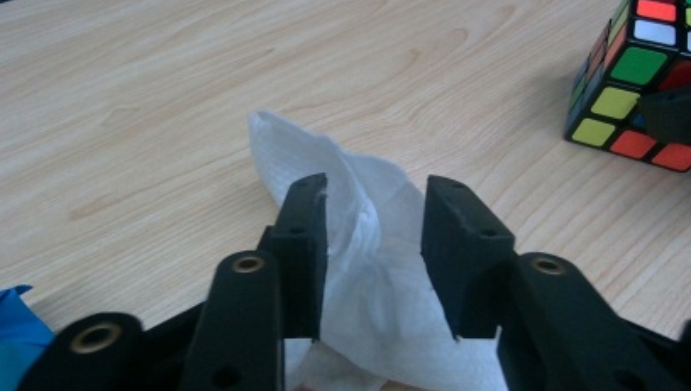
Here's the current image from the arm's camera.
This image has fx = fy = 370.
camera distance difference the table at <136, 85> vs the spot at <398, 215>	6 cm
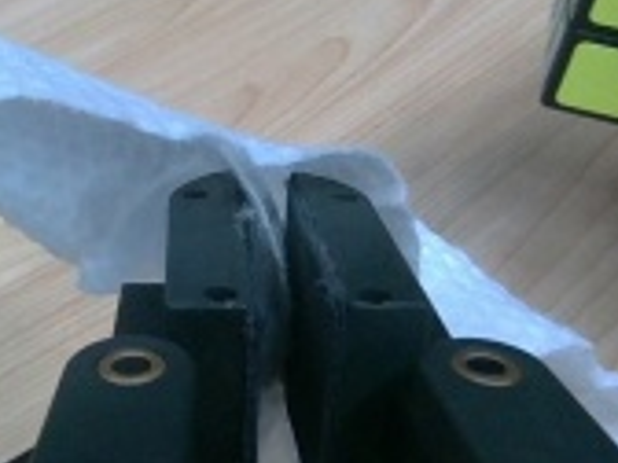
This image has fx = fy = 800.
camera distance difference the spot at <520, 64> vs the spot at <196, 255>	21 cm
